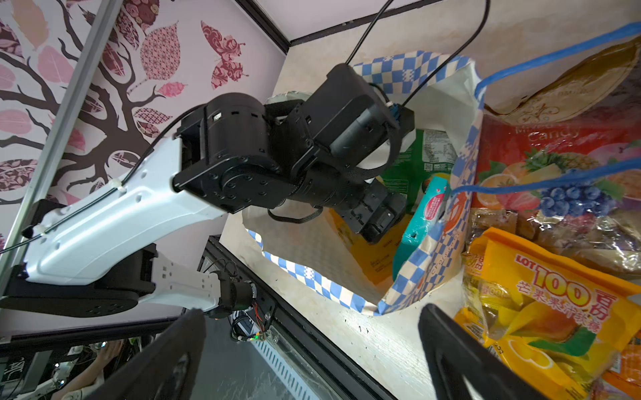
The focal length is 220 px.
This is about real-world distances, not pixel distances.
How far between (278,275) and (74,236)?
1.391ft

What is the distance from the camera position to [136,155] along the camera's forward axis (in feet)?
2.043

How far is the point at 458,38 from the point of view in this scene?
434 mm

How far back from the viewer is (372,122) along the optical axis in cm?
17.0

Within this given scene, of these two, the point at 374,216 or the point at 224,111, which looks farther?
the point at 374,216

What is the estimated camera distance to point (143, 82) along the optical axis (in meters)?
0.602

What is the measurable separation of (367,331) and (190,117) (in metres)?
0.412

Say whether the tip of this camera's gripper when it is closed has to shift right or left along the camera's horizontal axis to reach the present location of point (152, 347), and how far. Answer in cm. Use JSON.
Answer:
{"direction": "left", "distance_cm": 4.9}

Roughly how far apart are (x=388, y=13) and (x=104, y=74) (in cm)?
71.9

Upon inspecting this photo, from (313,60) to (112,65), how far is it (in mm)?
530

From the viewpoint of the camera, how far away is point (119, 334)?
25.42 inches

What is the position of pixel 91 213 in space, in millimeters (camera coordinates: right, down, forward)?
(-180, 19, 184)

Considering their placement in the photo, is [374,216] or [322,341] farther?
[322,341]

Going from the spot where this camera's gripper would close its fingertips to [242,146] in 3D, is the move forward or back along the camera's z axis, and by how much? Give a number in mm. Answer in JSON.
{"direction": "forward", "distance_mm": 58}

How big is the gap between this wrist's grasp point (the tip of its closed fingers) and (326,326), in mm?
411

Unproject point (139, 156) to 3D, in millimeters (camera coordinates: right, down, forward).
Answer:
(-478, -86, 627)

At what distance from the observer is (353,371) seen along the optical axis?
0.403m

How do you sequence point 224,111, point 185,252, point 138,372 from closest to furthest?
point 138,372 < point 224,111 < point 185,252

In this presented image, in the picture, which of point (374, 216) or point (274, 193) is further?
point (374, 216)

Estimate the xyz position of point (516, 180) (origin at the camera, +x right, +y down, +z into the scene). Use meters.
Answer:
(0.258, -0.011, 0.281)

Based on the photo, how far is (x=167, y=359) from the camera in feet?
0.235

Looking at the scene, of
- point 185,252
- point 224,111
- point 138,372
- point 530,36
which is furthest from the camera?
point 185,252

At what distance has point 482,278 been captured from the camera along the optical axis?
24.7 cm

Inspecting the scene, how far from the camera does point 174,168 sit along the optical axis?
0.164 meters

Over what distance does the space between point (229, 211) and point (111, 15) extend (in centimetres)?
63.5

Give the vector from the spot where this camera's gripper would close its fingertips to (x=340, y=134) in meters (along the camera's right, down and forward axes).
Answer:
(0.024, -0.091, 0.084)

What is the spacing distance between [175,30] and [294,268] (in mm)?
721
